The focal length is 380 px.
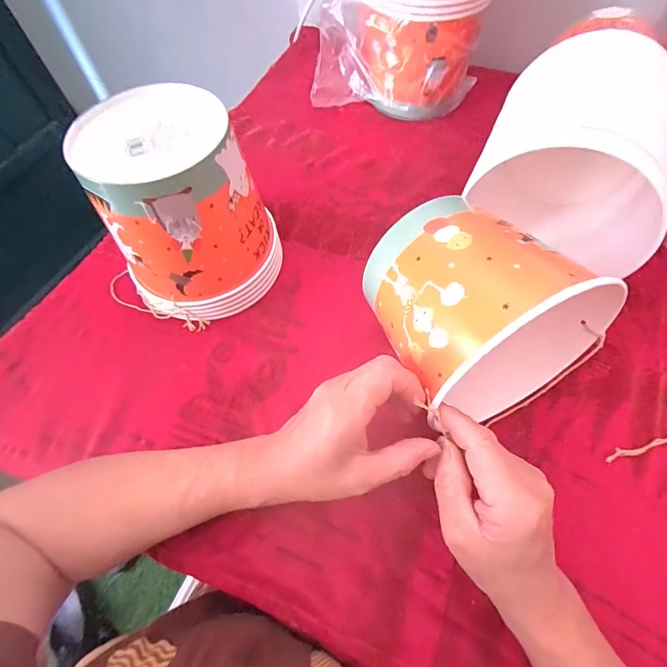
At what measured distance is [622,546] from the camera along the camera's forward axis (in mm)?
296

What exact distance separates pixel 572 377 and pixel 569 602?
19.4 centimetres

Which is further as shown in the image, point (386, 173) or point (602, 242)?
point (386, 173)

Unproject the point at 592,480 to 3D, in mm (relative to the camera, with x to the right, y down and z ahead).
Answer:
(219, 125, 318)

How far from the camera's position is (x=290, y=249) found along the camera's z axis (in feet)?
1.498

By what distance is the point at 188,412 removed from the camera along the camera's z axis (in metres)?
0.364

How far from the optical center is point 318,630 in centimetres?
27.8

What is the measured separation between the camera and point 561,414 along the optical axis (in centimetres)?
34.3

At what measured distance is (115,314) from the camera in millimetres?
421

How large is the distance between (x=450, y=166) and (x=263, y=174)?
0.254 m

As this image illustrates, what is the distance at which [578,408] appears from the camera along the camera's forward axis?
1.127 ft

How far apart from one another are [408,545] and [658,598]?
0.184m

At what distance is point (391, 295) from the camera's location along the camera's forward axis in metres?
0.300

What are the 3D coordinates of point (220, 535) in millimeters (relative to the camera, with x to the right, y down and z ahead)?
(-93, 166, 310)

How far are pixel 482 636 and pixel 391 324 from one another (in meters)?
0.235

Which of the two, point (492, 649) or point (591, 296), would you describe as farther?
point (591, 296)

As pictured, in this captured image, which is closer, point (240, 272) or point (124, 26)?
point (240, 272)

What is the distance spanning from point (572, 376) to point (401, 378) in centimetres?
21.1

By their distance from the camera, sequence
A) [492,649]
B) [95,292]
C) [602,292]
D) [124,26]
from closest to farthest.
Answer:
1. [492,649]
2. [602,292]
3. [95,292]
4. [124,26]

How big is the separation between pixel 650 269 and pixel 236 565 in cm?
51.2

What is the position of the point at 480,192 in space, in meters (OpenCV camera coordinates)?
(0.177, -0.170, 0.453)

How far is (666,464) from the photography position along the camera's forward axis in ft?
1.058

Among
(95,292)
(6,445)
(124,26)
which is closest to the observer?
(6,445)
